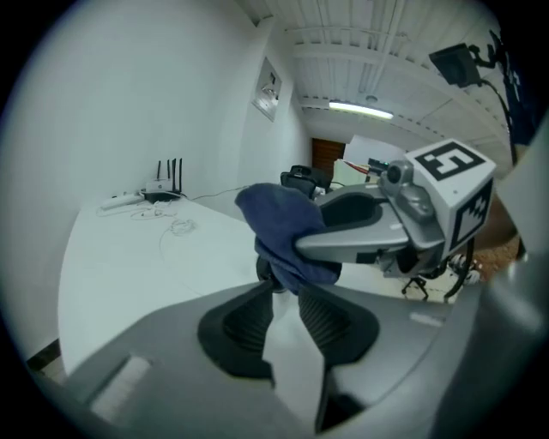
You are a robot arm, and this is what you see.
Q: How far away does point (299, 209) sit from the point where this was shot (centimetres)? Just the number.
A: 10.8
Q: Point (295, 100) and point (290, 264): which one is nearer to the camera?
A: point (290, 264)
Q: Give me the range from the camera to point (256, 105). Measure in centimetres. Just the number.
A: 94.9
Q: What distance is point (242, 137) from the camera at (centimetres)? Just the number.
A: 97.3
